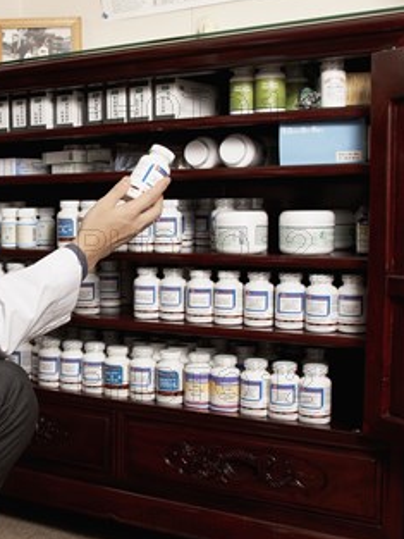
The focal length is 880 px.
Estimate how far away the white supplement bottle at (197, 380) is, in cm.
193.1
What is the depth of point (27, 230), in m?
2.19
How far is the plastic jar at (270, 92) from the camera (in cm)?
187.3
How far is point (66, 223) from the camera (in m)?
2.09
